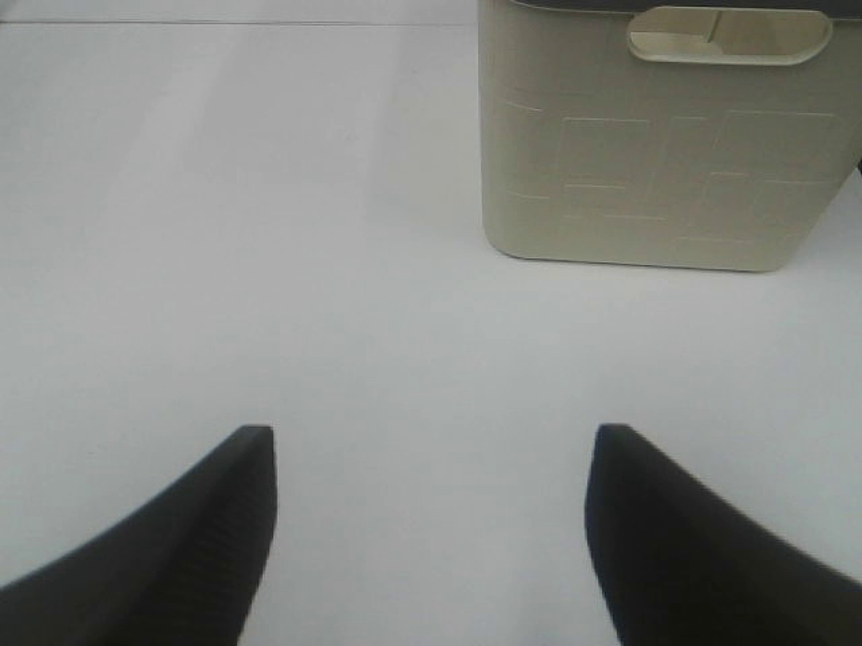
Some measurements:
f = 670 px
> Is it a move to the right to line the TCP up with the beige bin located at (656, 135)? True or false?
True
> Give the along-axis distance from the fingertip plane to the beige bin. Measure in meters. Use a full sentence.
Projected onto the approach axis, the distance from the fingertips to the beige bin comes to 0.276 m.
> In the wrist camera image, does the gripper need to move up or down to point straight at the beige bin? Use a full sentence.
Seen from the hand camera, aiming at the beige bin calls for a shift up.
